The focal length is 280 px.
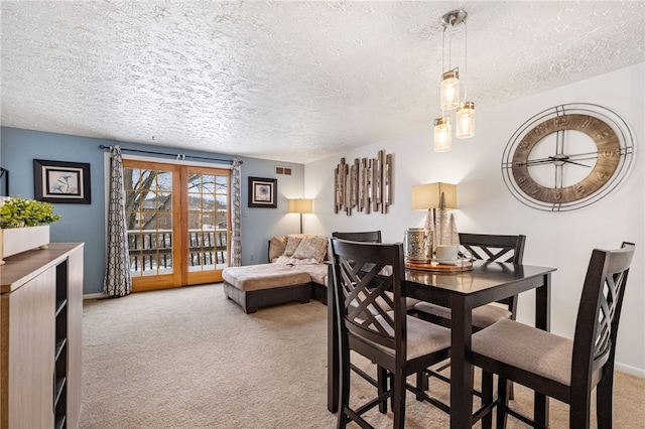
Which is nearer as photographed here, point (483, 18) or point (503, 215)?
point (483, 18)

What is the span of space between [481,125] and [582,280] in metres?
1.75

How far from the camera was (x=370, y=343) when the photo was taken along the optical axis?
54.0 inches

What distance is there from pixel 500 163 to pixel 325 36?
222 centimetres

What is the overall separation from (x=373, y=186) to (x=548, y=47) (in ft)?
8.79

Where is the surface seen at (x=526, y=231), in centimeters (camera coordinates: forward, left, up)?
(275, -198, -16)

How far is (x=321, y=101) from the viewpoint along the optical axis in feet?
9.36

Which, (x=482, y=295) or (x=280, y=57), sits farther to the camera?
(x=280, y=57)

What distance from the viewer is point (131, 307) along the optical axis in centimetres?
377

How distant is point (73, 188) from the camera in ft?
13.2

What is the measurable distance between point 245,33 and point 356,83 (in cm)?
103

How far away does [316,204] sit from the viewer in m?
5.75

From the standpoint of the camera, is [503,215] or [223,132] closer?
[503,215]

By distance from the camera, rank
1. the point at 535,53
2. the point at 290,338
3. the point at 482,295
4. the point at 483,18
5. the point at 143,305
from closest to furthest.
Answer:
the point at 482,295
the point at 483,18
the point at 535,53
the point at 290,338
the point at 143,305

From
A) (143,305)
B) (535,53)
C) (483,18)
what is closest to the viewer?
(483,18)

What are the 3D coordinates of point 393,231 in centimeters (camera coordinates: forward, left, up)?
(412, -103, -24)

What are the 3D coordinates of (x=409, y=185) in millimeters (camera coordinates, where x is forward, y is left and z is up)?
(3887, -1193, 393)

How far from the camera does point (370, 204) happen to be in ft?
14.7

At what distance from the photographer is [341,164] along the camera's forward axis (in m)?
5.03

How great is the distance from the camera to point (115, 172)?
4207mm

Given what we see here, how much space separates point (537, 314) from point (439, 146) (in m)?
1.15

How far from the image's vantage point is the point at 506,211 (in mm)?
2896

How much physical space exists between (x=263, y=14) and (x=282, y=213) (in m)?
4.46
